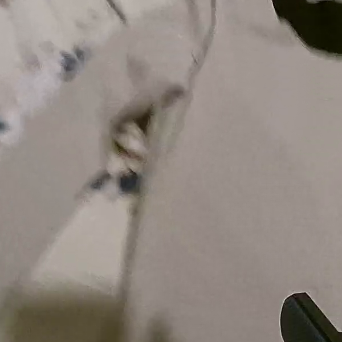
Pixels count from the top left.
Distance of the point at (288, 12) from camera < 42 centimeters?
yes
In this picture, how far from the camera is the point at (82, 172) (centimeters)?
approximately 30.7 centimeters
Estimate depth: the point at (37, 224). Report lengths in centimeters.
approximately 30.3 centimeters
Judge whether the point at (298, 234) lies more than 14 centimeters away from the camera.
yes
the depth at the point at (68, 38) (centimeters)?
approximately 36.5 centimeters
